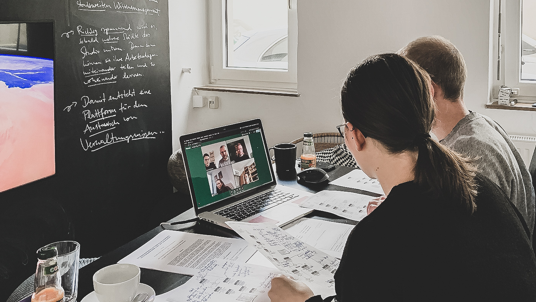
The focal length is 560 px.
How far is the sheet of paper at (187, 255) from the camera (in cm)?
156.2
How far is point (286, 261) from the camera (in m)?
1.45
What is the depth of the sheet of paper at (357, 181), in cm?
221.5
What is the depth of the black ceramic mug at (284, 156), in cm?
230.1
